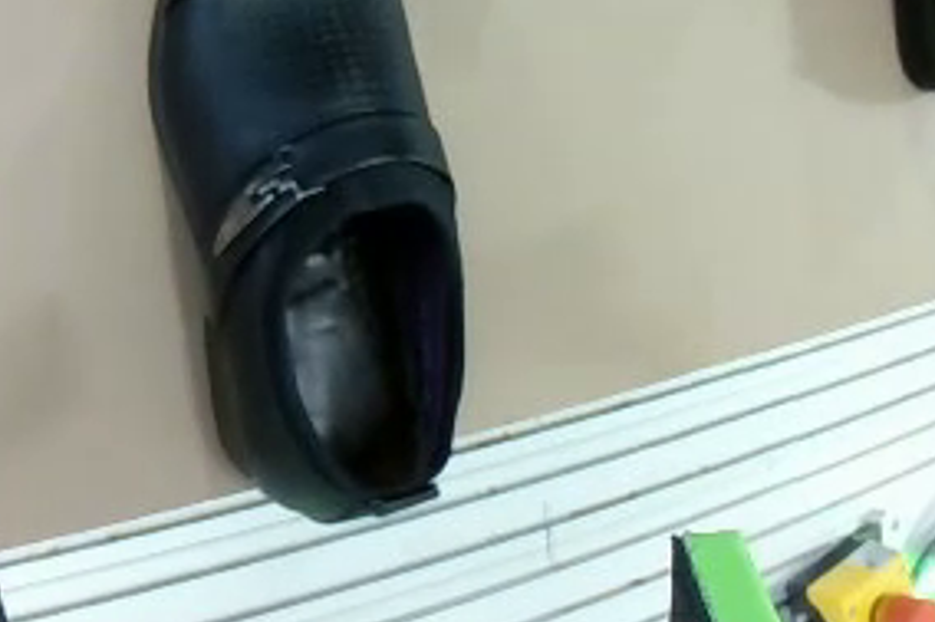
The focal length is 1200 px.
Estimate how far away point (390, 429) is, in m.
0.424
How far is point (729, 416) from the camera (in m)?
0.766
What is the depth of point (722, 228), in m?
0.579
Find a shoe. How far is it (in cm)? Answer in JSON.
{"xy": [307, 205], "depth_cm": 39.4}
